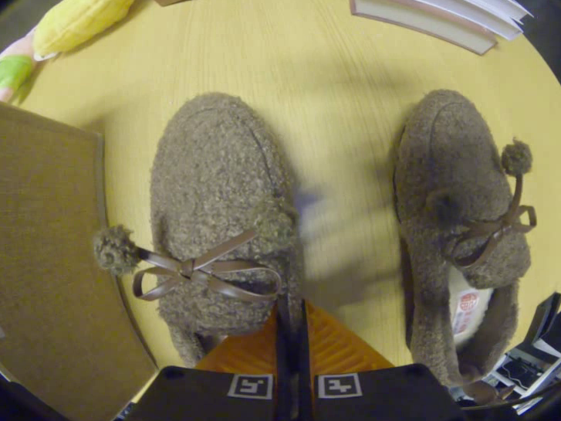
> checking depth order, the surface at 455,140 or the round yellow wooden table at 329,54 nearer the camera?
The surface at 455,140.
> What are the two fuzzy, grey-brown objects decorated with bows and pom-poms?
A pair of shoes
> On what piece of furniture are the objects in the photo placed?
Table
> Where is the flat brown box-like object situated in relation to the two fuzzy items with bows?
It is next to the left-hand fuzzy item, on its left side.
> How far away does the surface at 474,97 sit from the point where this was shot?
Around 169 mm.
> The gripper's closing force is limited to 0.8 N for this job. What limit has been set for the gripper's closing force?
The closing force is limited to 0.8 N.
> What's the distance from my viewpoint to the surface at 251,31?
Around 177 mm.
